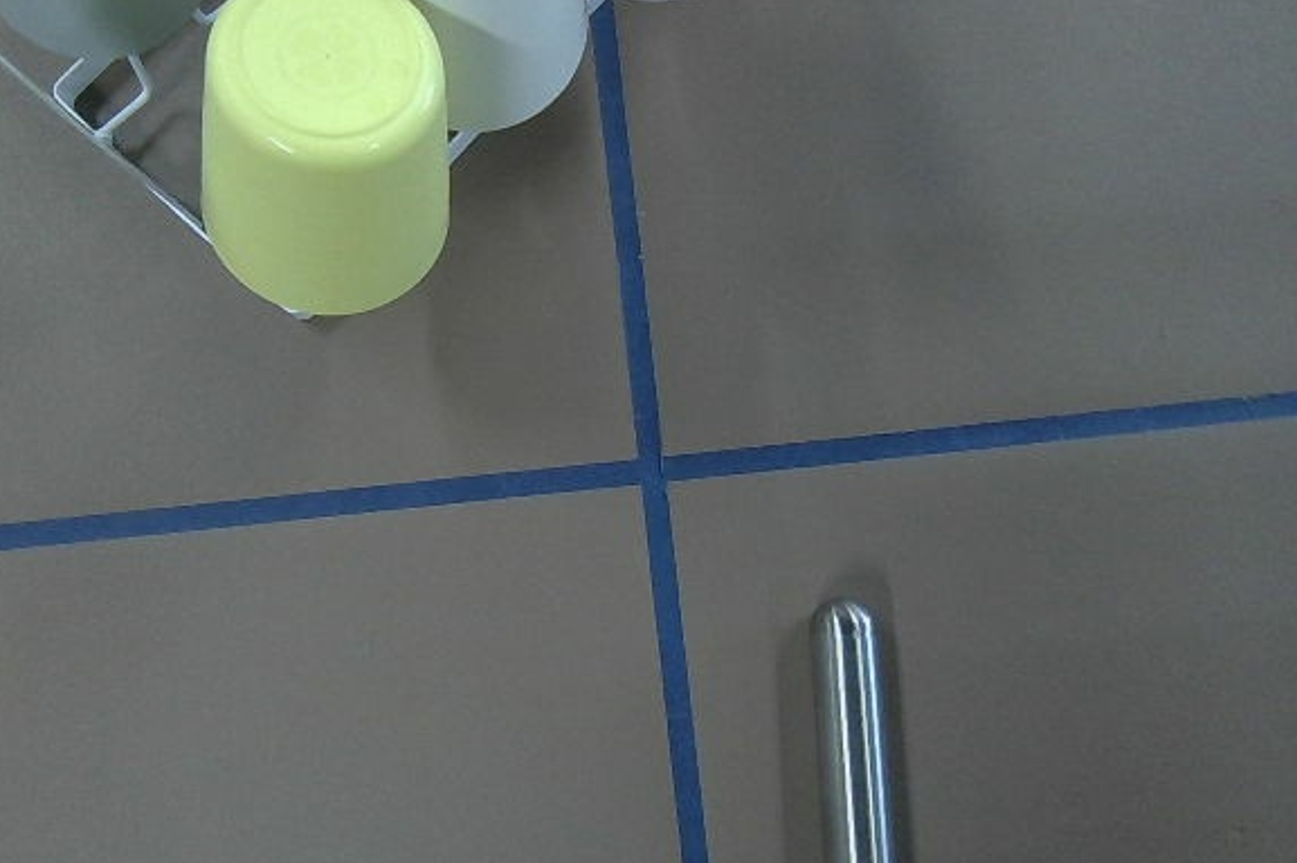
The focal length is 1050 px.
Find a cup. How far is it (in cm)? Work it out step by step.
Pixel: (324, 115)
Edge pixels: (203, 138), (446, 138)
Size in pixels = 446 − 203 = 243 px
Real size ≈ 6.1 cm
Depth = focal length × real size ÷ size in pixels = 1050 × 6.1 ÷ 243 = 26.4 cm
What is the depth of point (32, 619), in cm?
39.6
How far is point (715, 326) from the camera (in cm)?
40.7
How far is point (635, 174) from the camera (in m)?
0.412
